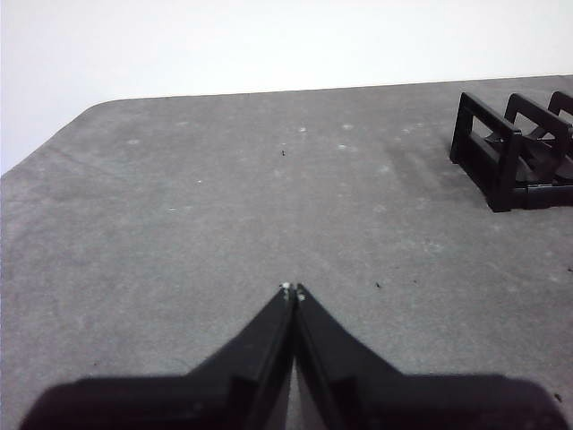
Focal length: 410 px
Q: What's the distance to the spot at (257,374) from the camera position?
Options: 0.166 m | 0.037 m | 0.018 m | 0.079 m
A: 0.079 m
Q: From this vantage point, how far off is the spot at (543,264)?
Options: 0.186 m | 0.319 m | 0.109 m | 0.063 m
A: 0.319 m
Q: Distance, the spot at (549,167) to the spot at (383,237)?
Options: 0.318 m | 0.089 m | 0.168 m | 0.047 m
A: 0.168 m
